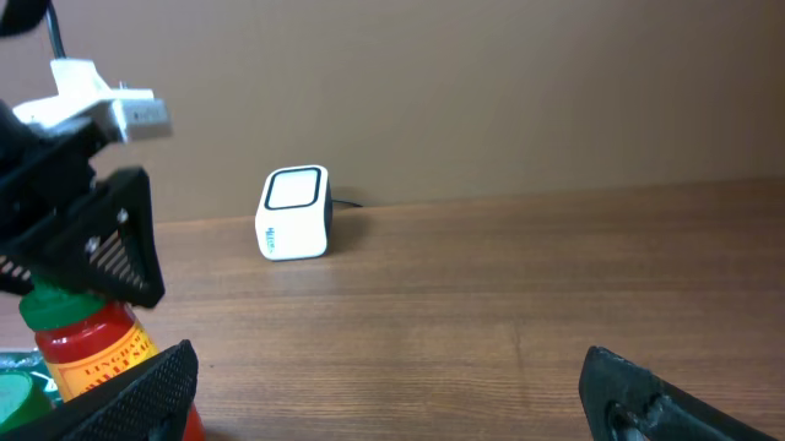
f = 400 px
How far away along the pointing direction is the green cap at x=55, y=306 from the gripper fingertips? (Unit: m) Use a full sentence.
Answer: The fingertips would draw level with the green cap at x=55, y=306 after a forward move of 0.09 meters.
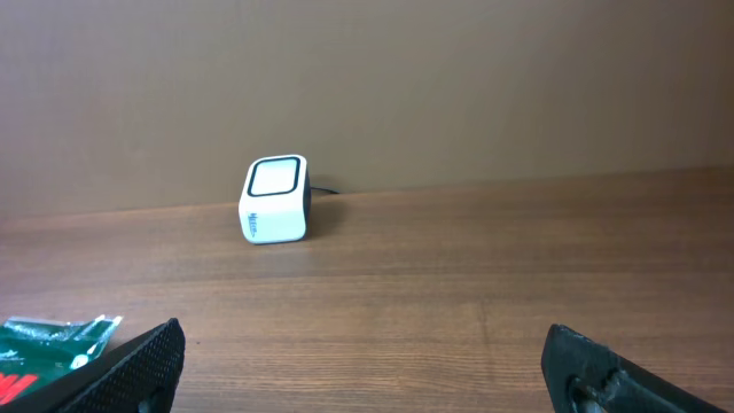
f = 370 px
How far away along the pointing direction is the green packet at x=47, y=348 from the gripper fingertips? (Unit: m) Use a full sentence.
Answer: The fingertips would draw level with the green packet at x=47, y=348 after a forward move of 0.19 meters.
